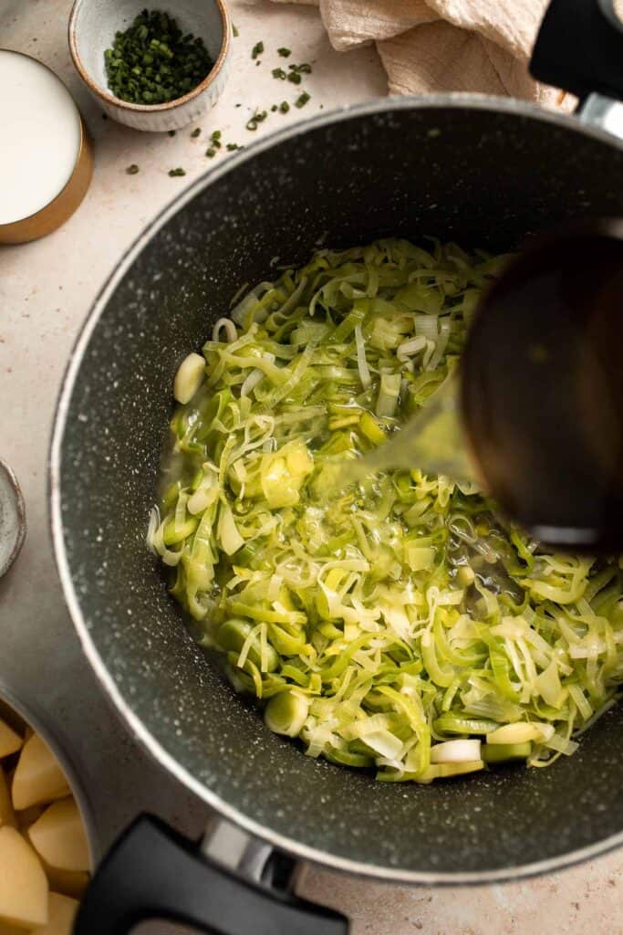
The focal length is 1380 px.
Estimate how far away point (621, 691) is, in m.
0.572
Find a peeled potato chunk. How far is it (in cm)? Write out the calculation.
Pixel: (37, 775)
Edges: (36, 804), (38, 735)
Span in the image = √((38 - 36)² + (804 - 735)²) = 69 px
Actual span ≈ 2.9 cm
Depth = focal length × actual span / span in the image = 1380 × 2.9 / 69 = 58.0 cm
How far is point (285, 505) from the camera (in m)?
0.577
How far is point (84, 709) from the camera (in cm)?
59.9
